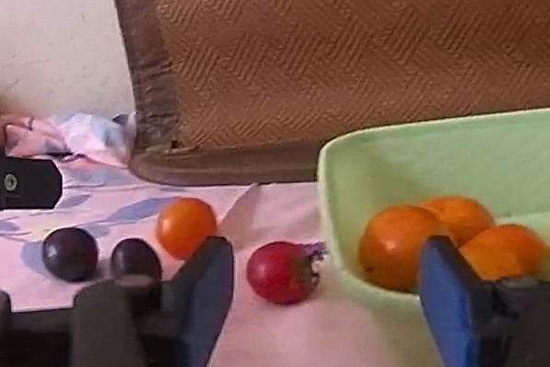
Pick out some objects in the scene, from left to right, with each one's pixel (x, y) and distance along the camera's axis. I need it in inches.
1. dark purple fruit: [69, 254], 12.2 in
2. dark purple fruit: [130, 256], 11.9 in
3. orange fruit: [183, 224], 12.9 in
4. dark red fruit: [282, 273], 10.9 in
5. orange fruit: [391, 243], 9.4 in
6. orange fruit: [463, 218], 10.6 in
7. orange fruit: [528, 247], 9.3 in

